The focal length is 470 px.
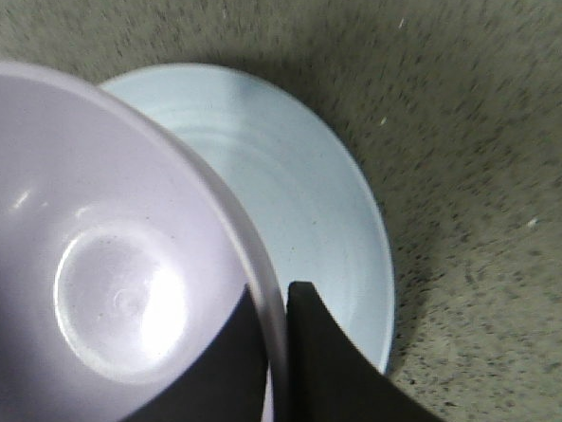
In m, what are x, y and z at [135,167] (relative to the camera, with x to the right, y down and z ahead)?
(-0.042, -0.013, 0.134)

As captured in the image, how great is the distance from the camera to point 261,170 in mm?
229

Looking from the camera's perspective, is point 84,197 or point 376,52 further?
point 376,52

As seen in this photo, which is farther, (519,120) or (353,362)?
(519,120)

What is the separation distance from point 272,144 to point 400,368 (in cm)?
12.1

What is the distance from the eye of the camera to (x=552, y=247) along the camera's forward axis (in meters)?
0.200

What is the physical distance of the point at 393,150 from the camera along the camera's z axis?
0.736ft

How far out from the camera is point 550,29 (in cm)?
20.6

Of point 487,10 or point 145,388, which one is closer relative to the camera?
point 145,388

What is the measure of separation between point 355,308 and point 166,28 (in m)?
0.183

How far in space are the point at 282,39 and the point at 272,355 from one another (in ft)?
0.614

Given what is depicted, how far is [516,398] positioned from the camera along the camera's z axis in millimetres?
198

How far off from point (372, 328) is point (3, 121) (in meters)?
0.156

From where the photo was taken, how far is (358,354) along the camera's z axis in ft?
0.276

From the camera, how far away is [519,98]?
0.677 feet

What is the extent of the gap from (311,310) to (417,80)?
15.8cm

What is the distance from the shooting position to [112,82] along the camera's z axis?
9.68 inches

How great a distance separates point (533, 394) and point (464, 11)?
0.171 m

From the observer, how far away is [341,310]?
0.214 meters

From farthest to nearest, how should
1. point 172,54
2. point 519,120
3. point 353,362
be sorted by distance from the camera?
point 172,54
point 519,120
point 353,362

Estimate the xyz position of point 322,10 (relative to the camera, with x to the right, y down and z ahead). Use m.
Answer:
(0.021, -0.102, 0.237)

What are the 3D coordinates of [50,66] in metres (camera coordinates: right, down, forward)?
(-0.139, -0.087, 0.283)

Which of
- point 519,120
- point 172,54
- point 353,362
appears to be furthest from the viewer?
point 172,54
